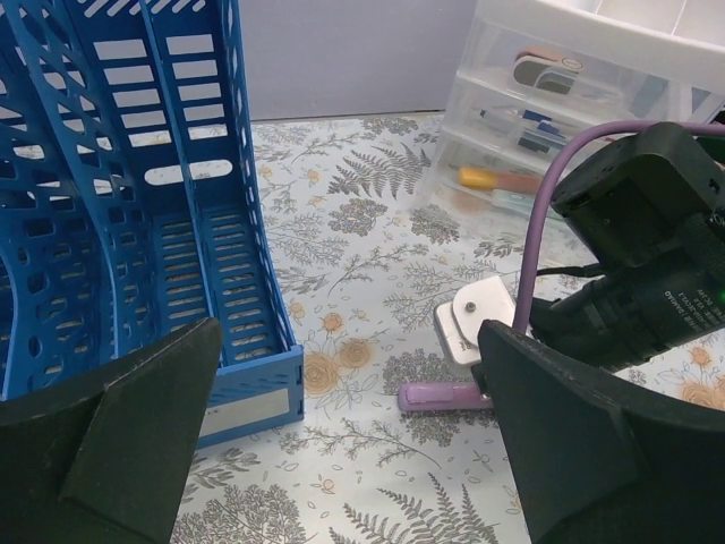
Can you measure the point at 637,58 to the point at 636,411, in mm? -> Looks like 413 mm.
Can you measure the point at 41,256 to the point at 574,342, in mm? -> Looks like 373 mm.
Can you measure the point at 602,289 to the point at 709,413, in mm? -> Looks like 219 mm.
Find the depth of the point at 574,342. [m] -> Close to 0.282 m.
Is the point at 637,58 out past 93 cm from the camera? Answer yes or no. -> no
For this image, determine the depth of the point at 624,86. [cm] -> I'd estimate 39.6 cm.
